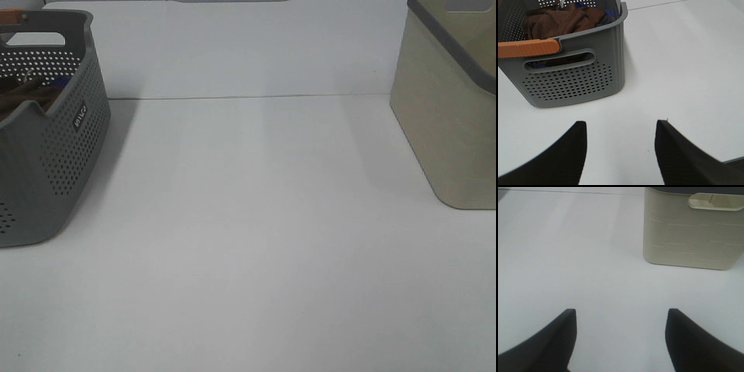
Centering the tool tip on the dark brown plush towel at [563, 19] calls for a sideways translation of 12.1 cm to the left.
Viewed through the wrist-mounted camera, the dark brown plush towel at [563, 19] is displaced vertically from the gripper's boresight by 5.7 cm up.
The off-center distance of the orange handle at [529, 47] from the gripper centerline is 13.5 cm to the left.
